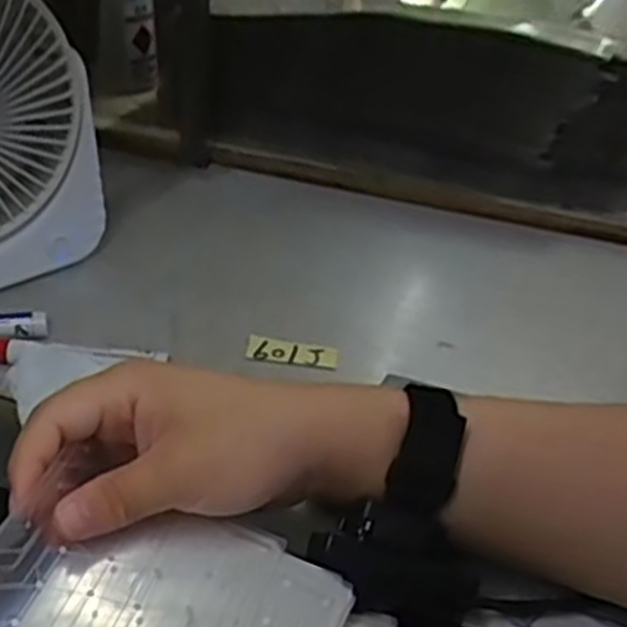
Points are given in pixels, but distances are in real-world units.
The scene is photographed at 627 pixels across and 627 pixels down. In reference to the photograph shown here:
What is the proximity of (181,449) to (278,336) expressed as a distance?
0.780ft

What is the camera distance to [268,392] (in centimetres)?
37.2

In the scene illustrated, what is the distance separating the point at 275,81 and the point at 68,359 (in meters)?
0.36

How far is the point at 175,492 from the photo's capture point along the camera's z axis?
34.6 centimetres

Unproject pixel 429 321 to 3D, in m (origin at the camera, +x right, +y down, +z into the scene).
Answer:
(0.079, 0.007, 0.630)

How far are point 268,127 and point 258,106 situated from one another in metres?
0.03

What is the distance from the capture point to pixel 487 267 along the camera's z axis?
0.68 metres

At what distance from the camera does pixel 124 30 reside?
0.90 metres

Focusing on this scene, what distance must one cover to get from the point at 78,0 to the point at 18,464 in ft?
2.30

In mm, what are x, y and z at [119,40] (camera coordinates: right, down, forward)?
(-197, -274, 905)

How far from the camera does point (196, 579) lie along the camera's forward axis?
351 mm

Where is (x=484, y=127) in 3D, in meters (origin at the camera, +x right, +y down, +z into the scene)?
(0.144, -0.156, 0.801)

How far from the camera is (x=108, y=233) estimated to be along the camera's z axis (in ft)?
2.14

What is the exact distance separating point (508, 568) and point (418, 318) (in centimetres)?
26.0

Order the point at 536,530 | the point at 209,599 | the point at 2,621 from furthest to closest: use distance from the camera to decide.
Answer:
the point at 536,530, the point at 209,599, the point at 2,621

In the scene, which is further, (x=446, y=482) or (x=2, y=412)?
(x=2, y=412)

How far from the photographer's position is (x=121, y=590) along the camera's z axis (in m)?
0.34

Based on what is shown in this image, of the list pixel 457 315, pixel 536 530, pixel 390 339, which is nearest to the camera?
pixel 536 530

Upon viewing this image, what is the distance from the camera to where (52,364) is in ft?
1.58

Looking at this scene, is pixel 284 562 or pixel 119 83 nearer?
pixel 284 562

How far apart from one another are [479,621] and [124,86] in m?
0.72

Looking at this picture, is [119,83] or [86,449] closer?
[86,449]

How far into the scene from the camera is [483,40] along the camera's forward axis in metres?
0.75
